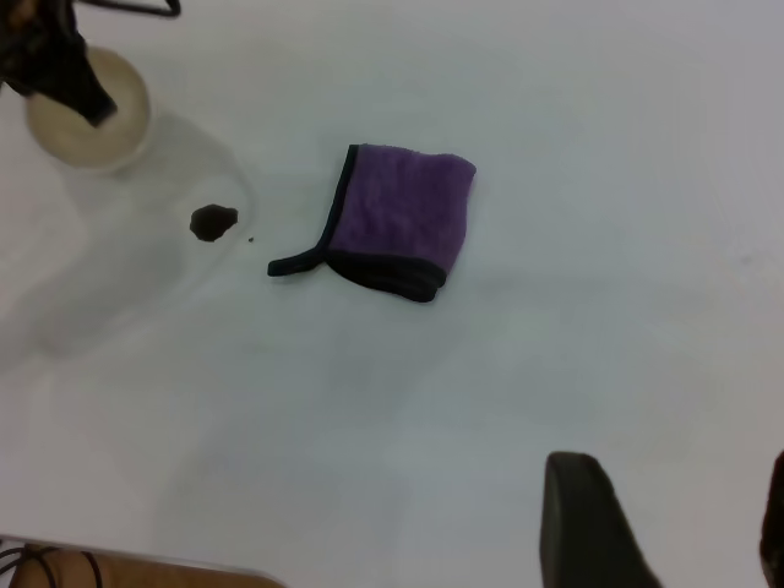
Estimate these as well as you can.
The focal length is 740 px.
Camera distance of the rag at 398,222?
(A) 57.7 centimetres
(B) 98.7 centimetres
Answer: (A)
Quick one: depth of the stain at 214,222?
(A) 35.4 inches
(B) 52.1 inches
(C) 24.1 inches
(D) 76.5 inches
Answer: (C)
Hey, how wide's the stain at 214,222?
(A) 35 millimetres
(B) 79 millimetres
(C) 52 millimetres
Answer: (A)
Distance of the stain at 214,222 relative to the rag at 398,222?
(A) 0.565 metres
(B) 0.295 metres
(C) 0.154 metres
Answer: (C)
